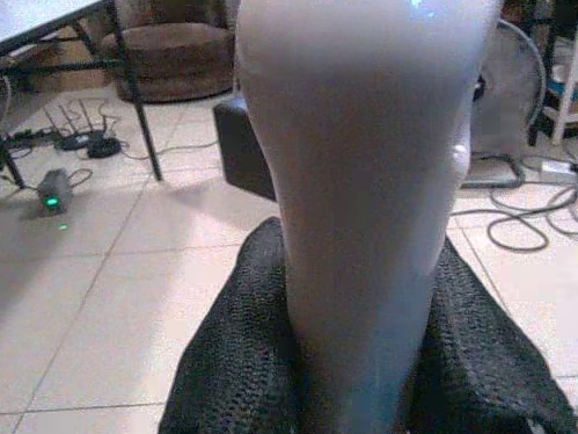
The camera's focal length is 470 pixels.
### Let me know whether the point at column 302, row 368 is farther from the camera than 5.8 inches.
Nope

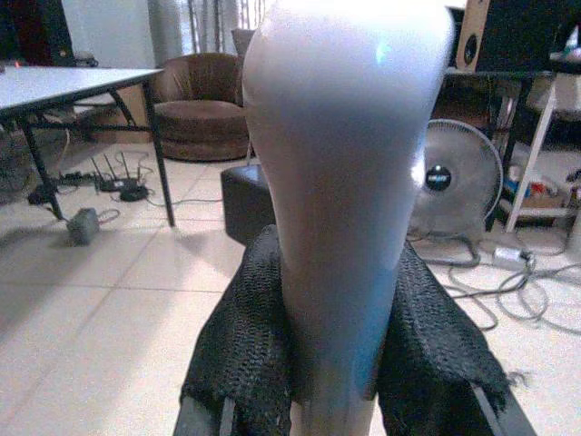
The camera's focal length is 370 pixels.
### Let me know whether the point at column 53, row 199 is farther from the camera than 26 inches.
Yep

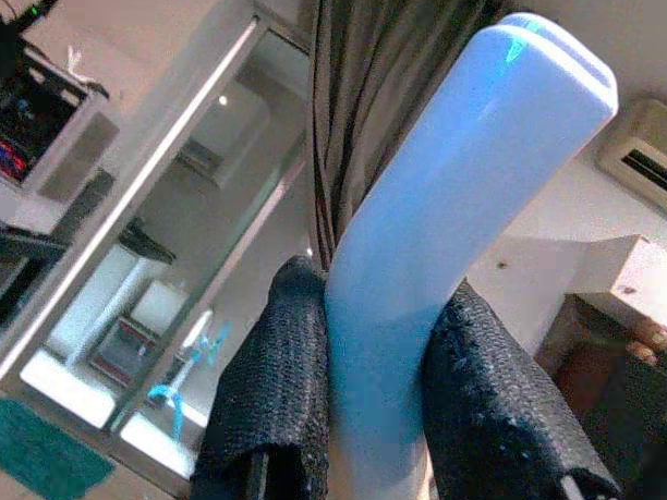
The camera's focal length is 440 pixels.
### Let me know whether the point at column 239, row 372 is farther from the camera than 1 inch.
Yep

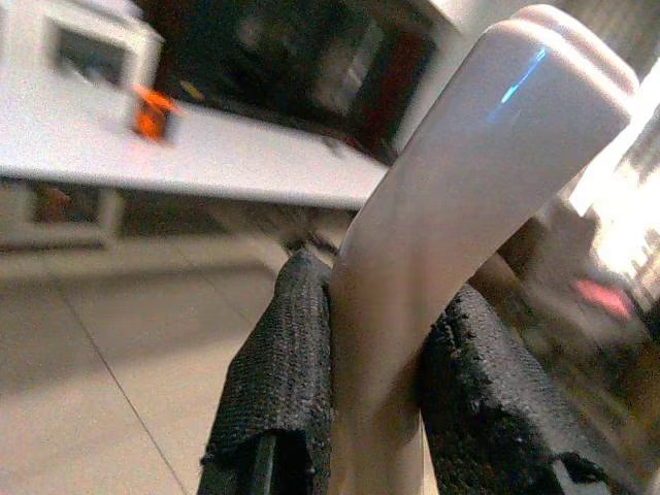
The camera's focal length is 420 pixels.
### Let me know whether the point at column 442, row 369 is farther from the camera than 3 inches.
Nope

